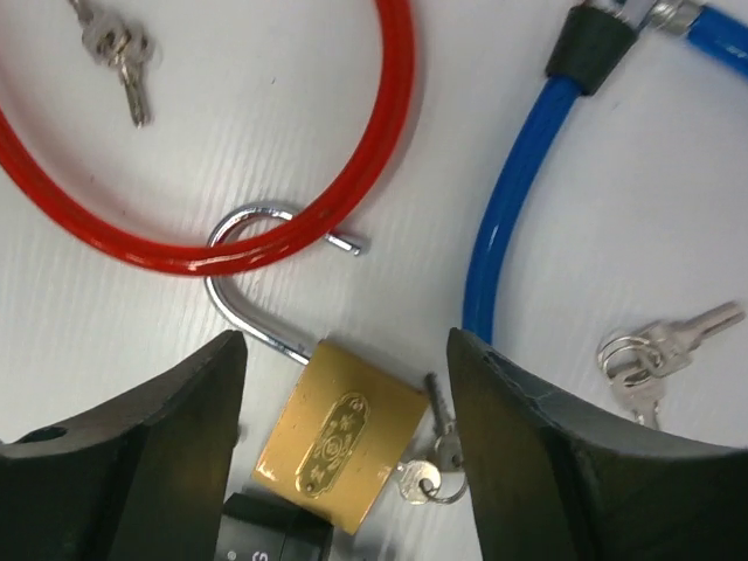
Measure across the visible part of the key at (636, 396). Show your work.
True size ~ 1.7 cm
Endpoints: (613, 392), (659, 401)
Apparent size = sqrt((659 - 613)**2 + (401 - 392)**2) = 47 px
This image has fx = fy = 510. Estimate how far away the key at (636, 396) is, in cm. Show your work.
Distance from the camera = focal length * true size / apparent size = 510 * 1.7 / 47 = 18.4 cm
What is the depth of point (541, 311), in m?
0.198
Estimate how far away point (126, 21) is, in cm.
20.4
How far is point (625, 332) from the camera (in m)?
0.195
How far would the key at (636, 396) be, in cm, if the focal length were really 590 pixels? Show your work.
Distance from the camera = focal length * true size / apparent size = 590 * 1.7 / 47 = 21.3 cm
